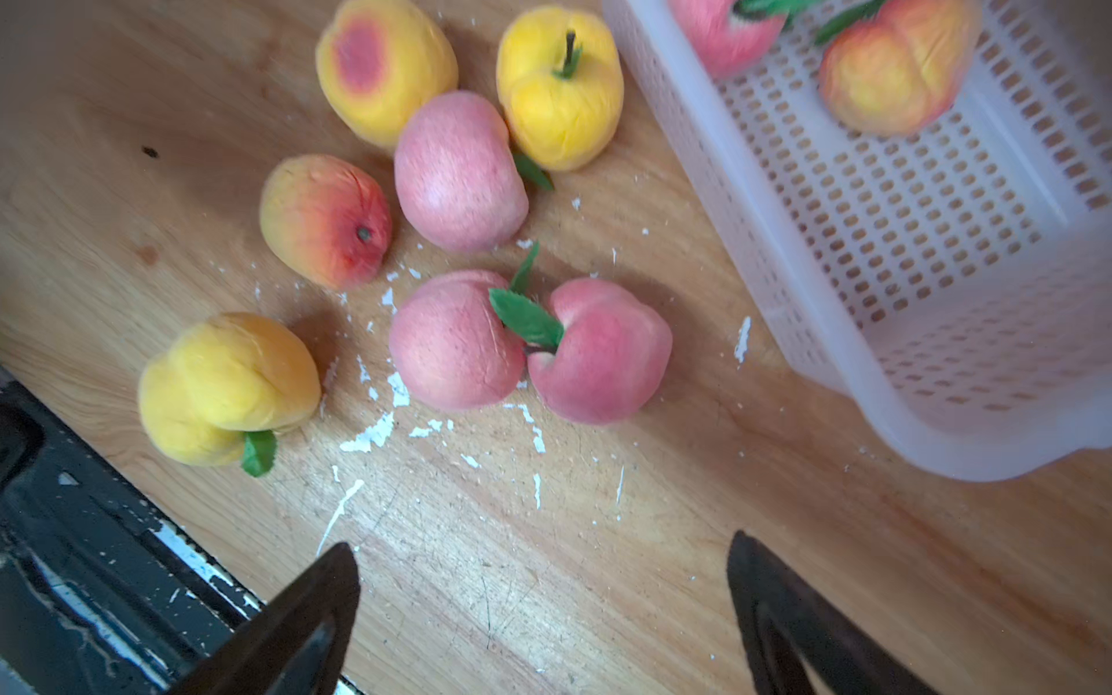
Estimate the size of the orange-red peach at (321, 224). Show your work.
True span ≈ 6.4 cm
Edge pixels: (300, 274), (349, 164)
Apparent span = √((349 - 300)² + (274 - 164)²) = 120 px
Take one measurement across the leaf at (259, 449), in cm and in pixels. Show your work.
True span ≈ 2.3 cm
Edge pixels: (257, 477), (261, 431)
Apparent span = √((261 - 257)² + (477 - 431)²) = 46 px
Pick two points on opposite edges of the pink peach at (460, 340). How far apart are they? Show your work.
True span ≈ 5.9 cm
Edge pixels: (392, 358), (507, 329)
Apparent span = √((507 - 392)² + (358 - 329)²) = 119 px
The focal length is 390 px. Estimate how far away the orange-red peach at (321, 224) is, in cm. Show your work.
Depth = focal length · true span / apparent span = 390 · 6.4 / 120 = 20.8 cm
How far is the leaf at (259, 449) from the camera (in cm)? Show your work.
Depth = focal length · true span / apparent span = 390 · 2.3 / 46 = 19.5 cm
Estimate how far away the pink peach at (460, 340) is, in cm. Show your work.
Depth = focal length · true span / apparent span = 390 · 5.9 / 119 = 19.3 cm
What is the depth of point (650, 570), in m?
0.233
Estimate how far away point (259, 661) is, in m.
0.065
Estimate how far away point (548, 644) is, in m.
0.229
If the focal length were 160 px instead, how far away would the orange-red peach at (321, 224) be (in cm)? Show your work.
Depth = focal length · true span / apparent span = 160 · 6.4 / 120 = 8.5 cm
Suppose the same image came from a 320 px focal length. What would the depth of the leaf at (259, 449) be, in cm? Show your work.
Depth = focal length · true span / apparent span = 320 · 2.3 / 46 = 16.0 cm
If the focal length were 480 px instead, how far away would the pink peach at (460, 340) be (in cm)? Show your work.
Depth = focal length · true span / apparent span = 480 · 5.9 / 119 = 23.8 cm
